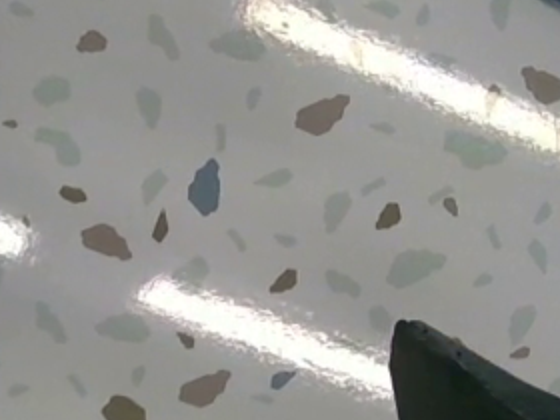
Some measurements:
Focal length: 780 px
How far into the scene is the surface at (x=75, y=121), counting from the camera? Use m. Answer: 0.288 metres.
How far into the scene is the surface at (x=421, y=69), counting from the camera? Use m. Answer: 0.306 metres.
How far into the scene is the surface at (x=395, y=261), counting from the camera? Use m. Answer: 0.317 metres.
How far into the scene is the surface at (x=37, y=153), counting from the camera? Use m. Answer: 0.288 metres.
